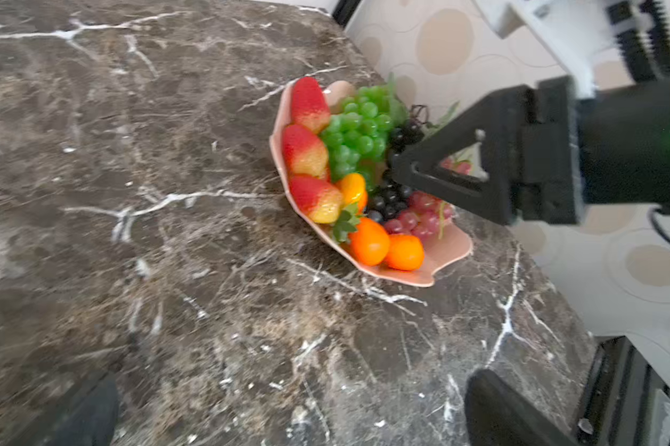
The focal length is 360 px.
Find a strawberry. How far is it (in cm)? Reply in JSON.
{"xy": [317, 197], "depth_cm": 31.0}
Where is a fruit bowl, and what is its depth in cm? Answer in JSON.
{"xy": [449, 248], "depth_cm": 38.0}
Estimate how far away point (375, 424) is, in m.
0.30
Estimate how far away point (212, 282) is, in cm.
30.7
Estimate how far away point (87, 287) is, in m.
0.26
